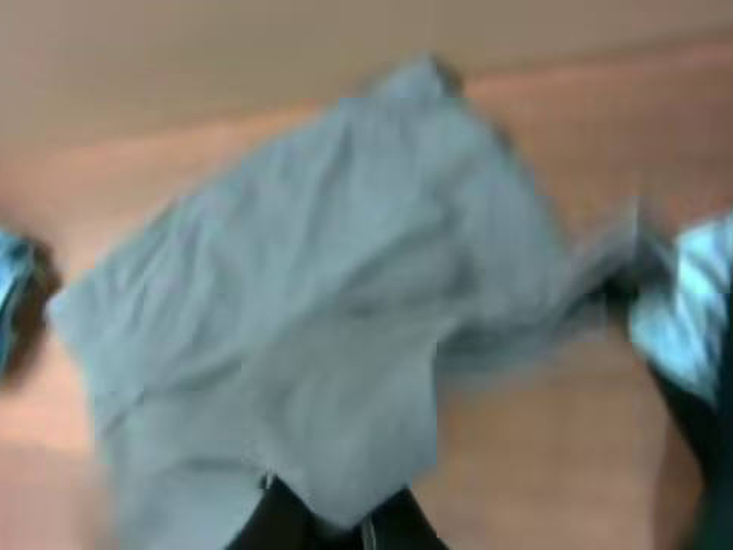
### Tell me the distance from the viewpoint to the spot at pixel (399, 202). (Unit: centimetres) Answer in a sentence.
The spot at pixel (399, 202) sits 44.9 cm from the camera.

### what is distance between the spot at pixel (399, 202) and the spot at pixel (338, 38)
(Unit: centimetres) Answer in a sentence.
The straight-line distance between the spot at pixel (399, 202) and the spot at pixel (338, 38) is 15.4 cm.

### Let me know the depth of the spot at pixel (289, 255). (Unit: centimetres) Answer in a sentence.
The estimated depth of the spot at pixel (289, 255) from the camera is 47.2 cm.

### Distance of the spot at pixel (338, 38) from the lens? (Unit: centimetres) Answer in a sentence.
The photo places the spot at pixel (338, 38) at a depth of 43.7 cm.

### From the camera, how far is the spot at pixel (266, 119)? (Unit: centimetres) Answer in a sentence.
The camera is separated from the spot at pixel (266, 119) by 55.2 cm.

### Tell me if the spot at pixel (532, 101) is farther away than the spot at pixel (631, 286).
yes

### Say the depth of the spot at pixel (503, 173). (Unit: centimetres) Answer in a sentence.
The camera is separated from the spot at pixel (503, 173) by 43.4 cm.

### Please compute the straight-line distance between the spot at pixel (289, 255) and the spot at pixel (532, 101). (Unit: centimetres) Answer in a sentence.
Going straight from the spot at pixel (289, 255) to the spot at pixel (532, 101) covers 26.4 cm.

